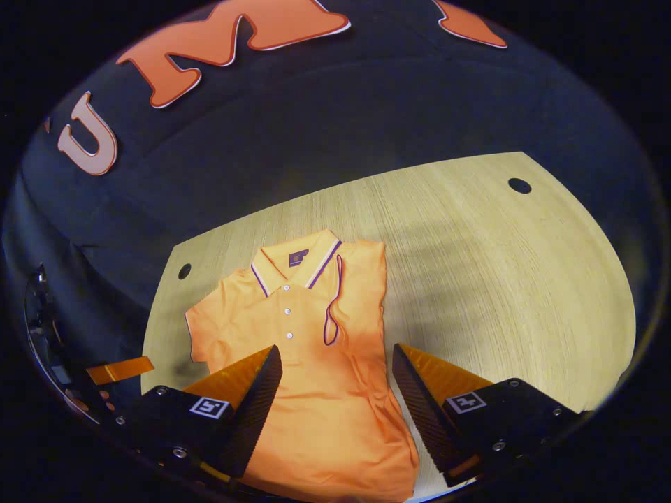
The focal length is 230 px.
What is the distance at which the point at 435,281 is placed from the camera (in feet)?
0.94

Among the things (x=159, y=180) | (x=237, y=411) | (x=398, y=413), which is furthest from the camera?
(x=159, y=180)

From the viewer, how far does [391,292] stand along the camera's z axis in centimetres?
29.9

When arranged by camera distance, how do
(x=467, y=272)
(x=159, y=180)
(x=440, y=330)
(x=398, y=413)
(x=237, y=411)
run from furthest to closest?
(x=159, y=180) → (x=467, y=272) → (x=440, y=330) → (x=398, y=413) → (x=237, y=411)

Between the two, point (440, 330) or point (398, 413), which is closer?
point (398, 413)

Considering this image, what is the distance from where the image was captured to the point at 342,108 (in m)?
0.33

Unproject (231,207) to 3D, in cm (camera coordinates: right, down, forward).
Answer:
(-27.3, -13.2, 53.4)

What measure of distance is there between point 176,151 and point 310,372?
1.720ft

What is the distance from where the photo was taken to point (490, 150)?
0.41 meters

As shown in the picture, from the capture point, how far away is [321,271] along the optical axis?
0.37 m

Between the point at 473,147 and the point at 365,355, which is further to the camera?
the point at 473,147

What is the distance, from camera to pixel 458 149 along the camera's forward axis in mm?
418

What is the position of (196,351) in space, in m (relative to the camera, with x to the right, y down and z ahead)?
(-0.261, 0.214, 0.325)

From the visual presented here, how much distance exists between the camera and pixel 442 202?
15.05 inches

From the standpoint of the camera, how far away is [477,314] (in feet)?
0.77

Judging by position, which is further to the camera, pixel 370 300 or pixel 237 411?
pixel 370 300

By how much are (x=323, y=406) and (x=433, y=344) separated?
15.7 centimetres

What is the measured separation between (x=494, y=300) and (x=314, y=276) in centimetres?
27.5

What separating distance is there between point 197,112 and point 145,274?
0.64m

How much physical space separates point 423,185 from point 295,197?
304mm

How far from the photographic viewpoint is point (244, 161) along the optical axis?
41.2 centimetres

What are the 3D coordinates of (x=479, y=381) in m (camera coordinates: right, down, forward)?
(0.071, 0.071, 0.075)

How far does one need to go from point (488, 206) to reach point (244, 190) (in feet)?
1.73
